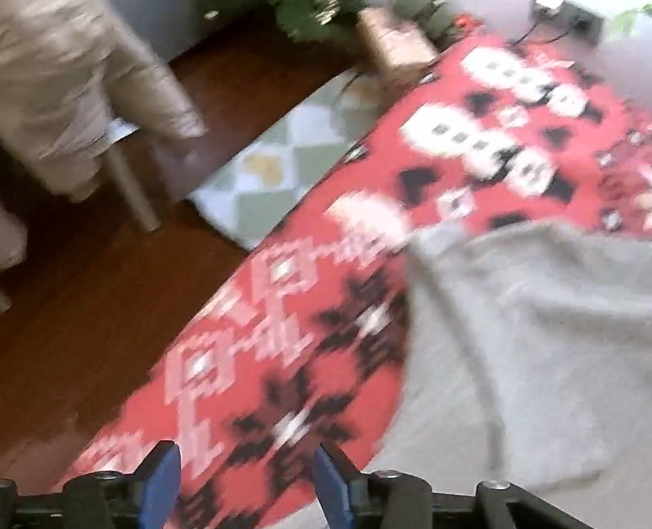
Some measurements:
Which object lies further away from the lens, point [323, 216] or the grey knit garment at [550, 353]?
Point [323, 216].
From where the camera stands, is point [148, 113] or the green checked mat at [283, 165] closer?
Point [148, 113].
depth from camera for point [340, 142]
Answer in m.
1.077 m.
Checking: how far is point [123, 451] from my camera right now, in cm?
24.6 cm.
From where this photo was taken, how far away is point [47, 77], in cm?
51.4 cm.
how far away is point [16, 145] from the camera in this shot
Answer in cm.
58.5 cm.
